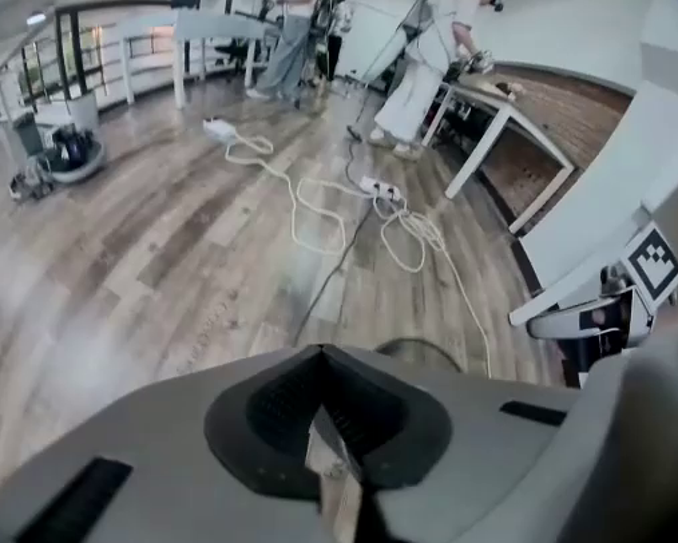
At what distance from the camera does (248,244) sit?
615 millimetres

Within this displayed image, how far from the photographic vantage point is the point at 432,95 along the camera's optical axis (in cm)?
106.6

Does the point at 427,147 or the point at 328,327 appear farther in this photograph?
the point at 427,147

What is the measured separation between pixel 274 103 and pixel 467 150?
8.338 ft

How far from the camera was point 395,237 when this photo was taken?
87.8cm

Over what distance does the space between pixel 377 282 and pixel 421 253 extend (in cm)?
31.3

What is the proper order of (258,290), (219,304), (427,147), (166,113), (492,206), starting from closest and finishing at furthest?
1. (219,304)
2. (258,290)
3. (166,113)
4. (492,206)
5. (427,147)

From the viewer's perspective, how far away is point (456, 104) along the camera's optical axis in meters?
2.046

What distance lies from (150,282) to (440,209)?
4.812 feet

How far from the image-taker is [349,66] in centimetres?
400.1

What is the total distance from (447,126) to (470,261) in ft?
7.231

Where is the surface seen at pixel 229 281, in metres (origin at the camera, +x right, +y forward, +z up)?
(-0.310, 0.530, -0.034)

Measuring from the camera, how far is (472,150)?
218.9cm

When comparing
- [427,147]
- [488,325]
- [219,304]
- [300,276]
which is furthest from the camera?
[427,147]

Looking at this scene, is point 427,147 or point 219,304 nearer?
point 219,304

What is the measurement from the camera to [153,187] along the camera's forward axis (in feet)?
1.912

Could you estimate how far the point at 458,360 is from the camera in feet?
2.115

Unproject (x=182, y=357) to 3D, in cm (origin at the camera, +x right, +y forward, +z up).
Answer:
(-36.3, 38.8, -21.7)

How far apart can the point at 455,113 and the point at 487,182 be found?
103.6 cm

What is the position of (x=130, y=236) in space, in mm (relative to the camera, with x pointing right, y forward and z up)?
(-683, 463, 98)

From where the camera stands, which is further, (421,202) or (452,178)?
(452,178)

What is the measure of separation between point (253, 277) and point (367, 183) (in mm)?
780

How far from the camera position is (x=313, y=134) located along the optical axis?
1270 mm
